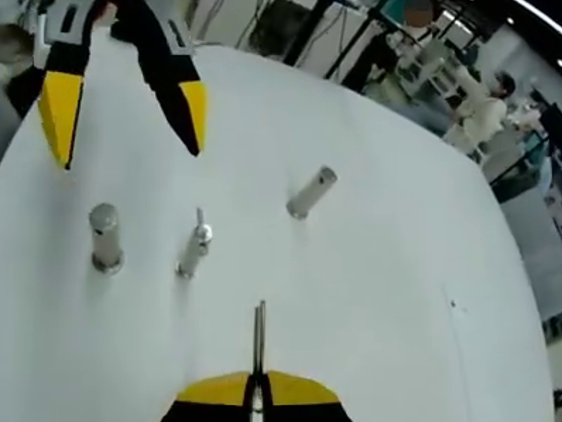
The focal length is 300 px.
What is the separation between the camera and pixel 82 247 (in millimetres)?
200

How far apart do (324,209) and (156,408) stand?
0.893ft

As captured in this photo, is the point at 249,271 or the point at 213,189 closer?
the point at 249,271

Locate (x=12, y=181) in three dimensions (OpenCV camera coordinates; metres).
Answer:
(-0.243, -0.036, 0.192)

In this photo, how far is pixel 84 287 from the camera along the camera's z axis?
0.184 meters

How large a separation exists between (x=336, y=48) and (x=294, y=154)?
176.8 cm

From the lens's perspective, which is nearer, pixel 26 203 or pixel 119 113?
pixel 26 203

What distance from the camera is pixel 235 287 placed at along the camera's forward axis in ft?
0.806

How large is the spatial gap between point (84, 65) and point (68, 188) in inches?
5.71

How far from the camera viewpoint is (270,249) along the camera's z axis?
285mm

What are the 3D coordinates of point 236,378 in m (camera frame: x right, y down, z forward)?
(-0.015, 0.061, 0.096)

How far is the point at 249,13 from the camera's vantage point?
1577 millimetres

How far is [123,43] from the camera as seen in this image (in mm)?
378

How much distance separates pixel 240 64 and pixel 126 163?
305 millimetres

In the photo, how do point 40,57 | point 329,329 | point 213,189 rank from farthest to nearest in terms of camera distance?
point 213,189, point 329,329, point 40,57

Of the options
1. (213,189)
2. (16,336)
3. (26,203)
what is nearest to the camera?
(16,336)

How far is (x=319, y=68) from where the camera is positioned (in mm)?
1897

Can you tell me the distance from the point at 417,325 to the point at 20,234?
42.8 cm

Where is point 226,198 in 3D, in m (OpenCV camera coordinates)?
(-0.054, -0.013, 0.295)

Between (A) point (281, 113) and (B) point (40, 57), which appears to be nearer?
(B) point (40, 57)

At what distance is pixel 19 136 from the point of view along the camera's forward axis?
0.712 feet

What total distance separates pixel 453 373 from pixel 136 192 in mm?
442

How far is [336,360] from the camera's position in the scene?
0.821 ft
